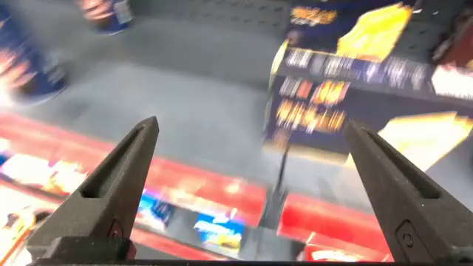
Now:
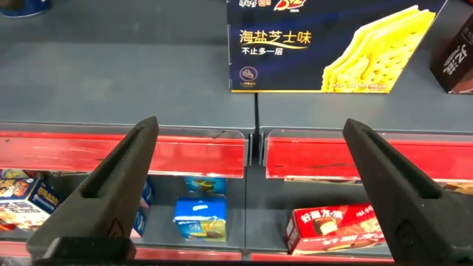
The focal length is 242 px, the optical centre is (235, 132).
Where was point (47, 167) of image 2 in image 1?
hidden
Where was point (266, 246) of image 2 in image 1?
out of view
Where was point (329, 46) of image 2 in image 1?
hidden
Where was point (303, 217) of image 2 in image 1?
[313, 254]
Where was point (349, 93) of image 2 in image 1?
hidden
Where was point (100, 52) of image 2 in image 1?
[160, 81]
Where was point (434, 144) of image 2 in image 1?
hidden
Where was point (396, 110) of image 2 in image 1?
hidden
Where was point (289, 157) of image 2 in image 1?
[301, 220]
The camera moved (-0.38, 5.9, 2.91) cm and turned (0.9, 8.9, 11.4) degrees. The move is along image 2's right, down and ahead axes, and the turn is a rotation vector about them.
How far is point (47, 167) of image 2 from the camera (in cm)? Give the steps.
Same point in image 1: hidden, so can't triangulate
Depth: about 23.7 cm
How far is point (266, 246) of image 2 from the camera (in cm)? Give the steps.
Same point in image 1: out of view, so can't triangulate
Depth: about 56.6 cm
